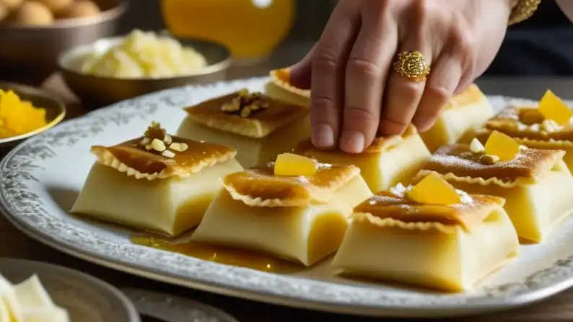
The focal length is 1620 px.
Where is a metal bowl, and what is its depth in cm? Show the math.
Location: (137, 86)
Opposite edges: (65, 82), (231, 63)
Span in pixels = sqrt((231 - 65)**2 + (82 - 63)**2) = 167 px
Real span ~ 12.1 cm
Distance = focal length * real span / span in pixels = 1620 * 12.1 / 167 = 117.4 cm
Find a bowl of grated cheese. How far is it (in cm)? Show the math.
Location: (141, 66)
Opposite edges: (62, 74), (231, 57)
Span in pixels = sqrt((231 - 62)**2 + (74 - 57)**2) = 170 px
Real span ~ 12.5 cm
Distance = focal length * real span / span in pixels = 1620 * 12.5 / 170 = 119.1 cm
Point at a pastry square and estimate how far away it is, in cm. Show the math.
Location: (428, 240)
Opposite edges: (342, 242), (517, 237)
Span in pixels = sqrt((517 - 342)**2 + (242 - 237)**2) = 175 px
Real span ~ 9.3 cm
Distance = focal length * real span / span in pixels = 1620 * 9.3 / 175 = 86.1 cm
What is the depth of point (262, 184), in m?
0.907
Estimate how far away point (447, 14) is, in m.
0.971
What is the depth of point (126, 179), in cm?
94.4
